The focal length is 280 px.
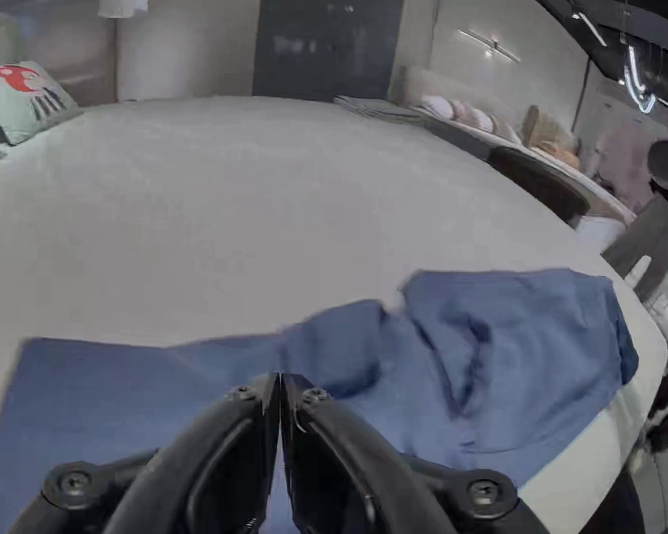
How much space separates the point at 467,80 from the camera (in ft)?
8.837

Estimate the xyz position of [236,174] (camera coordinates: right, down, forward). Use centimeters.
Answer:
(-12.7, -12.5, 33.9)

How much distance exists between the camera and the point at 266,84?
2269 mm

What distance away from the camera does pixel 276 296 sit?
0.630 ft

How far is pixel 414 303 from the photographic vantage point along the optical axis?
217mm

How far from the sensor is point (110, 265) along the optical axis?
171 mm

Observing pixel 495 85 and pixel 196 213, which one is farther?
pixel 495 85

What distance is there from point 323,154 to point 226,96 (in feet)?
2.872

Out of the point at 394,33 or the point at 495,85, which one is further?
the point at 495,85

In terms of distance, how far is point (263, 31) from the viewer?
6.271 feet

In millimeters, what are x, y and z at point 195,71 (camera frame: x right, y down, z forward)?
(-1219, -1847, 1943)

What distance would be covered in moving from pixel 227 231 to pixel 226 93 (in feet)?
8.916

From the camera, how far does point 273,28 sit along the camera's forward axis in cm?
191.4

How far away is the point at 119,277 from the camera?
166 mm

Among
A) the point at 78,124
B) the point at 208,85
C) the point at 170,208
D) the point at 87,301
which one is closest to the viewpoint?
the point at 87,301

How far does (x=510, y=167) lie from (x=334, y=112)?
1292mm

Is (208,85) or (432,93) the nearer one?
(208,85)

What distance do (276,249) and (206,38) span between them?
9.156 feet

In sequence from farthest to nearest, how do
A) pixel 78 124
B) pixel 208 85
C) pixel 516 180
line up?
pixel 208 85 → pixel 516 180 → pixel 78 124

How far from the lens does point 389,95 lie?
2694 mm

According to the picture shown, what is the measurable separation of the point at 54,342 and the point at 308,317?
0.577 feet

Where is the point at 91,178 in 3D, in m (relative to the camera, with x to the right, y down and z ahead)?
(-0.335, -0.126, 0.272)

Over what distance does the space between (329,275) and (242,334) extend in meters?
0.087
